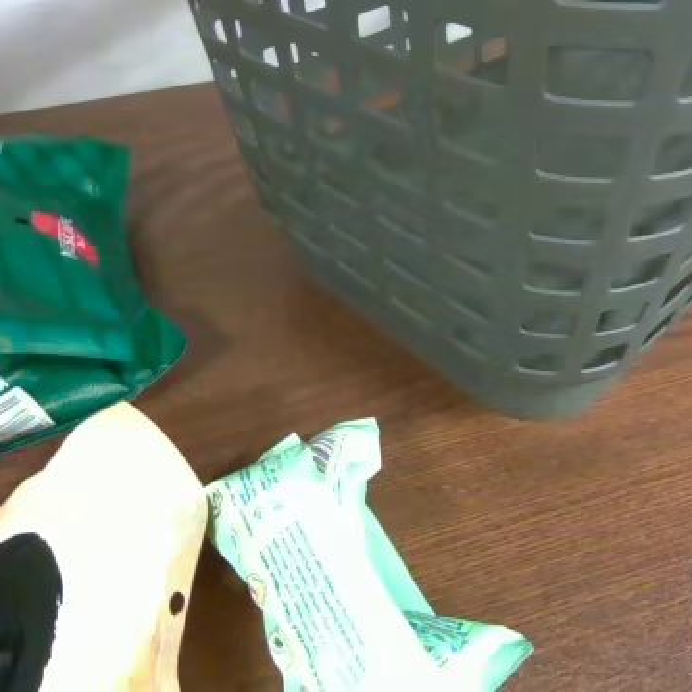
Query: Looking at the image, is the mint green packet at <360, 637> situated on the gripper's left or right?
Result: Left.
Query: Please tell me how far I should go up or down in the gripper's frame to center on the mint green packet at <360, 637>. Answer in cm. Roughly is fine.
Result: 8 centimetres down.
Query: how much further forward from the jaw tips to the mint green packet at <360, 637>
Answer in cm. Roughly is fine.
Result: 5 centimetres.
